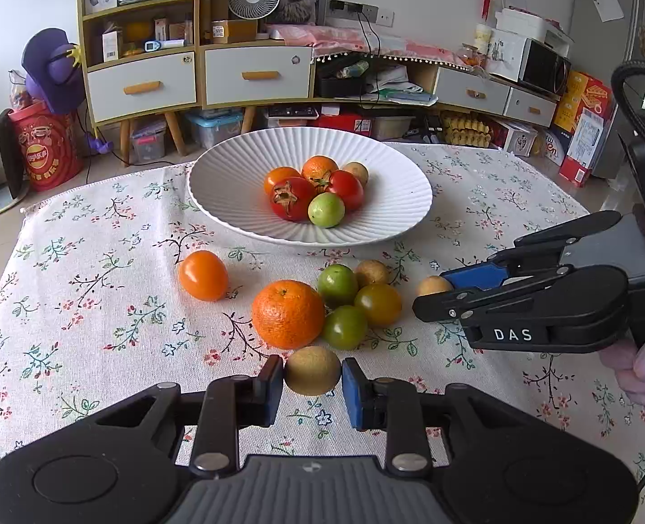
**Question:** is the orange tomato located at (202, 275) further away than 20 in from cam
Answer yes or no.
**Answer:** No

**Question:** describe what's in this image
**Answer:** A black gripper holds a small round tan item over a floral tablecloth with small fruits and tomatoes, some on a white plate, while a second gripper reaches in from the right and drawers and household clutter sit behind.

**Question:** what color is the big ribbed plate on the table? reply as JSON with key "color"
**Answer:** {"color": "white"}

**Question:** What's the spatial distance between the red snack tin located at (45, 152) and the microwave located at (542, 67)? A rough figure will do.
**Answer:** Roughly 86 in

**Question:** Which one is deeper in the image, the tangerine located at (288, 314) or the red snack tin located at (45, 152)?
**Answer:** The red snack tin

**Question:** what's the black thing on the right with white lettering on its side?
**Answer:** It's a second robot gripper, marked "DAS".

